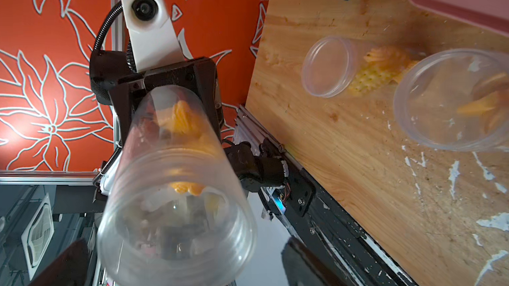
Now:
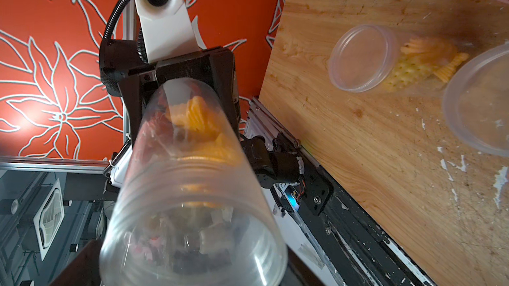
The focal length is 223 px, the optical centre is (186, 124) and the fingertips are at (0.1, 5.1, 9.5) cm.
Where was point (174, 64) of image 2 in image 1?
[161, 73]
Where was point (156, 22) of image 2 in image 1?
[144, 35]
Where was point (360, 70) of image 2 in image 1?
[328, 77]
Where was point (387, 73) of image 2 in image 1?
[351, 80]
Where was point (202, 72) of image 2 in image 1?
[186, 80]
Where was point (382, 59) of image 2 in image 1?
[345, 67]
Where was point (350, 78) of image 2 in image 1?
[320, 85]
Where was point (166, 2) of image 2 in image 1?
[153, 17]
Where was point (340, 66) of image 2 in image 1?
[311, 74]
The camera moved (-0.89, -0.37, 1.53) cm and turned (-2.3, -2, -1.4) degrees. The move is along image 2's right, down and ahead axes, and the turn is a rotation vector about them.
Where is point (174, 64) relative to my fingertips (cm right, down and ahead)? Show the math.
In image 1: (161, 73)
Lens distortion: small
With the camera's turn undone = (161, 73) rotated by (2.3, 2, 1.4) degrees = (170, 63)
Parallax in x = 170 − 174 = -4 px, too small to triangulate
Depth by eye ≈ 19.3 cm
Right of the camera ≈ -1.0 cm
Down from the camera ≈ -4.8 cm
Offset = (right, down, depth) − fingertips = (-1.0, -4.8, 19.3) − (0.1, 5.1, 9.5) = (-1.1, -9.9, 9.8) cm
If I closed now, would that point be between the fingertips? no
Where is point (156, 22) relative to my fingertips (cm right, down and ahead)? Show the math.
In image 1: (144, 35)
Lens distortion: small
With the camera's turn undone = (144, 35) rotated by (2.3, 2, 1.4) degrees = (154, 24)
Parallax in x = 154 − 156 = -2 px, too small to triangulate
Depth by eye ≈ 18.1 cm
Right of the camera ≈ -2.4 cm
Down from the camera ≈ -7.7 cm
Offset = (right, down, depth) − fingertips = (-2.4, -7.7, 18.1) − (0.1, 5.1, 9.5) = (-2.5, -12.8, 8.6) cm
If I closed now, would that point be between the fingertips? no
